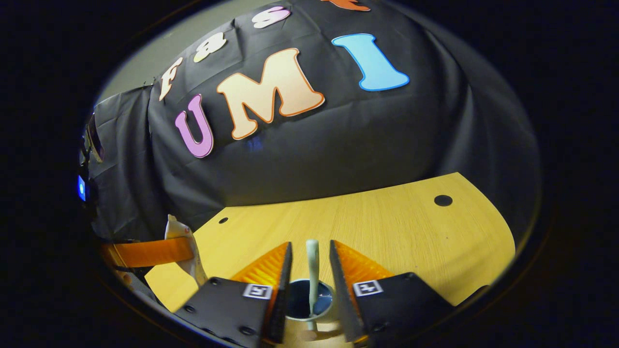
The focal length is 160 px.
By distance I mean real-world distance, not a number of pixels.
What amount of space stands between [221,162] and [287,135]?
340 mm

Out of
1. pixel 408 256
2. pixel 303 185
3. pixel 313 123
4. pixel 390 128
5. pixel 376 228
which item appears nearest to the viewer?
pixel 408 256

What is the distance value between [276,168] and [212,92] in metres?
0.501

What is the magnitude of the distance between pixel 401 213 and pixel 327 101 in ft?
1.387

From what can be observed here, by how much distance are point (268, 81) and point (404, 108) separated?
0.470m

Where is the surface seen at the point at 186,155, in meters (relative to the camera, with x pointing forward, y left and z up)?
(0.619, 0.657, 0.134)

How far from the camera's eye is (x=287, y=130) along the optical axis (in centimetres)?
49.6

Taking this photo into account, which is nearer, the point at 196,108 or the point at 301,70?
the point at 301,70

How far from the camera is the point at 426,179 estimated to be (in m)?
0.410

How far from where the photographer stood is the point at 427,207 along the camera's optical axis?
299mm

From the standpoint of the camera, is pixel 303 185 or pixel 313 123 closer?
pixel 313 123

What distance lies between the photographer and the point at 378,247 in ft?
0.829

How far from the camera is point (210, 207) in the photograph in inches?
28.21

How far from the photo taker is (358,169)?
480 mm

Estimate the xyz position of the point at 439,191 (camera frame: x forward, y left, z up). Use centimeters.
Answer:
(32.7, -36.9, -4.4)

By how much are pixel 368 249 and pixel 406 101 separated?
0.468 m

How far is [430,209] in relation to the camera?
11.31 inches

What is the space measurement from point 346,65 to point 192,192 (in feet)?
3.217

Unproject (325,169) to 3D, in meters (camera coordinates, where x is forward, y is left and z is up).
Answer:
(0.509, -0.050, 0.031)

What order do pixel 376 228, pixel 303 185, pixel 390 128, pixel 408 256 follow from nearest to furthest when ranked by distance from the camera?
pixel 408 256 < pixel 376 228 < pixel 390 128 < pixel 303 185

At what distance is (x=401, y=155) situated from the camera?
1.373 feet

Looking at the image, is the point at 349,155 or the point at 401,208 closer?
the point at 401,208

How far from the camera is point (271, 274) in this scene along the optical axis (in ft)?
0.259
